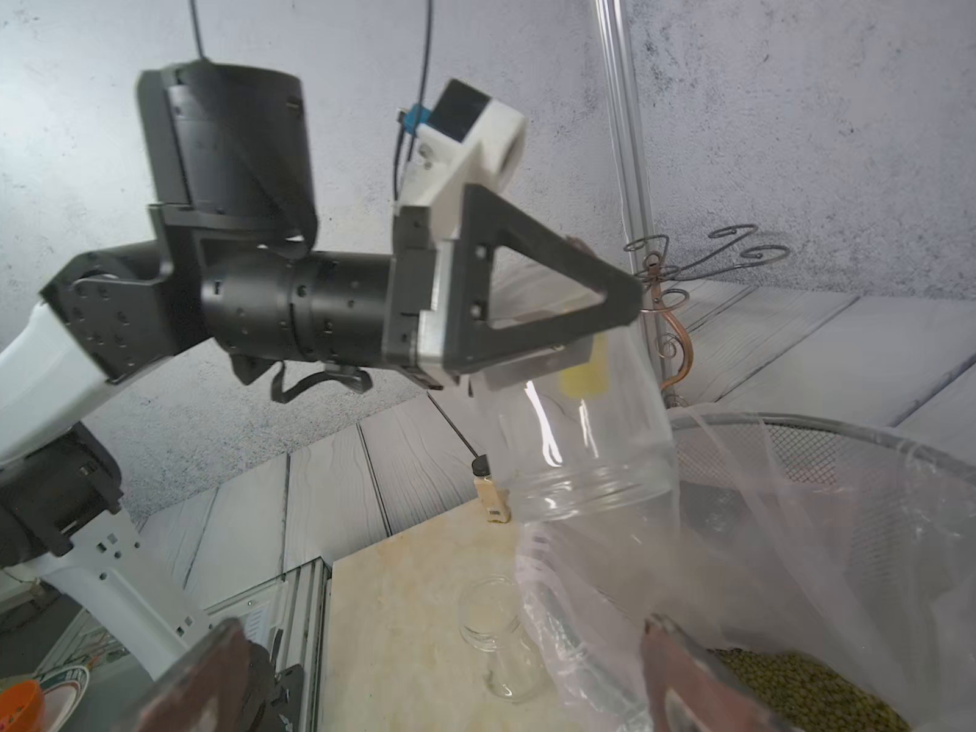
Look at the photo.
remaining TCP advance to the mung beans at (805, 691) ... 0.13 m
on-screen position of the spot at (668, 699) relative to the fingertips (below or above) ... below
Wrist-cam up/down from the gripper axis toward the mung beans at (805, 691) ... down
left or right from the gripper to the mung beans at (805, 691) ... right
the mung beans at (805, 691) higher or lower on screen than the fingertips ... lower
